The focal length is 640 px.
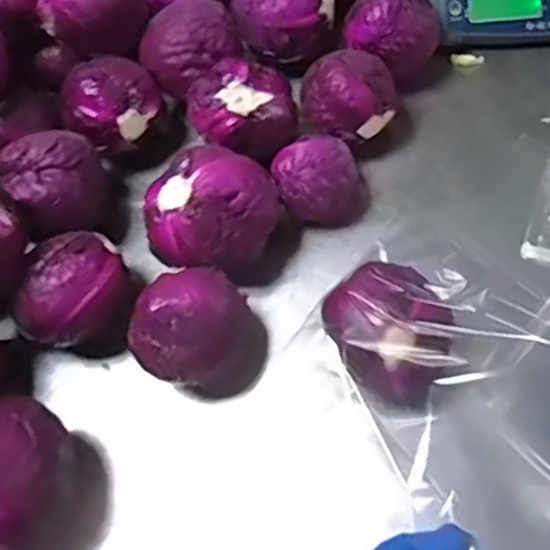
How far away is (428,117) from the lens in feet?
2.41

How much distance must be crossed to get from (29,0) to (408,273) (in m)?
0.54

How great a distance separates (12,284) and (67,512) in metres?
0.20

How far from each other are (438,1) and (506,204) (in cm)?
28.7

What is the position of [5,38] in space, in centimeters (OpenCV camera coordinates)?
(-30.0, -26.8, 73.3)

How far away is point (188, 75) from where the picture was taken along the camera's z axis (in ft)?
2.40

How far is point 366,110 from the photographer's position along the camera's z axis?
658mm

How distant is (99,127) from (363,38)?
0.31 metres

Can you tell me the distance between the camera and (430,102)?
0.74m

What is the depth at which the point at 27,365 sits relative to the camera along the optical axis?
67.9 cm

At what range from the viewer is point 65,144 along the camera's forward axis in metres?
0.68

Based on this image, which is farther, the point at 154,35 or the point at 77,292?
the point at 154,35

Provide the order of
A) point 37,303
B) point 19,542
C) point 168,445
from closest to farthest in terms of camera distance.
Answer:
point 19,542 < point 37,303 < point 168,445

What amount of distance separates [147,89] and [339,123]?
223mm

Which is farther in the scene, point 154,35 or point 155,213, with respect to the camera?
point 154,35

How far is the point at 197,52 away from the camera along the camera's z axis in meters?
0.71

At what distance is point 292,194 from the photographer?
0.65 metres

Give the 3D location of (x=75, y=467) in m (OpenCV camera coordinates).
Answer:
(-0.159, 0.152, 0.593)

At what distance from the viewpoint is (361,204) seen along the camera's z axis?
68.2cm

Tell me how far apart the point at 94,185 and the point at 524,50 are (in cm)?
53.1

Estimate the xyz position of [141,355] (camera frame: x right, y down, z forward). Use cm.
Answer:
(-11.1, 6.4, 59.1)

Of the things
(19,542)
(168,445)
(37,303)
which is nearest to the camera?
(19,542)

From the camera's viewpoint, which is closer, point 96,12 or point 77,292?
point 77,292
